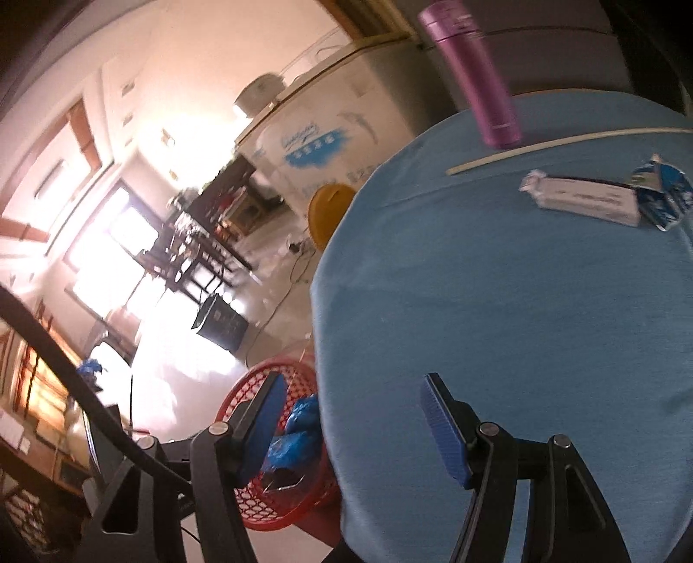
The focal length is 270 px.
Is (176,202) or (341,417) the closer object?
(341,417)

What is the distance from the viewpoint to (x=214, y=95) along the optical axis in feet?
5.56

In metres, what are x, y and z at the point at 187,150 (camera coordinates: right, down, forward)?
(-2.242, -2.126, 2.709)

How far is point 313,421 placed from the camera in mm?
280

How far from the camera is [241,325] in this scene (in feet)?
5.19

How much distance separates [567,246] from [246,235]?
326.8 centimetres

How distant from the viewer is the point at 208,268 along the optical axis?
2.14m

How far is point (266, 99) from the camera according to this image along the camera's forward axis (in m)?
1.01

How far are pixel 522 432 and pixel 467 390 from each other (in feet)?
0.15

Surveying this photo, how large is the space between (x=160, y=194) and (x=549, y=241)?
19.176 feet

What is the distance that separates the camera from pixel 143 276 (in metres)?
3.93

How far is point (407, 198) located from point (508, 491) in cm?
32.7

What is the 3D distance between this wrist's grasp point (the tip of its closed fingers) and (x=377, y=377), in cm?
6.8

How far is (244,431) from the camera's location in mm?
73

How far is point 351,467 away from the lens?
0.518ft

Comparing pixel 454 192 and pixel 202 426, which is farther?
pixel 202 426

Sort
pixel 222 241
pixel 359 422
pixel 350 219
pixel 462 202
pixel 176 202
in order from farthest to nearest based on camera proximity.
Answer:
pixel 176 202, pixel 222 241, pixel 350 219, pixel 462 202, pixel 359 422

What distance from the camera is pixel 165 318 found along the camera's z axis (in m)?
3.29

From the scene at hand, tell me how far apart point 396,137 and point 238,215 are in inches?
103.01

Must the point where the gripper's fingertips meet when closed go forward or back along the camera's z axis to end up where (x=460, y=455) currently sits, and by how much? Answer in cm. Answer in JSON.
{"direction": "back", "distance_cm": 6.3}

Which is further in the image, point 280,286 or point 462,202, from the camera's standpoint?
point 280,286

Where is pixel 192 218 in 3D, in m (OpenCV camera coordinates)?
(-1.258, -0.682, 1.771)

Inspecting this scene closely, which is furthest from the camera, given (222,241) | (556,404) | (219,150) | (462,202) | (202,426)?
(219,150)

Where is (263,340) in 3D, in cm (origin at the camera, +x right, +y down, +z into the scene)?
(-49.2, 19.8, 143.9)

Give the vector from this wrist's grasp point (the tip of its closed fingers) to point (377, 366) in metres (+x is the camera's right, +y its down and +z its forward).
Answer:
(0.019, 0.010, 0.069)

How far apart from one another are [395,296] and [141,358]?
454.8cm

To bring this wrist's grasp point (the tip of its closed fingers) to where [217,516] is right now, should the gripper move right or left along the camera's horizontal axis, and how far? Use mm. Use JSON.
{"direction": "left", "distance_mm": 30}
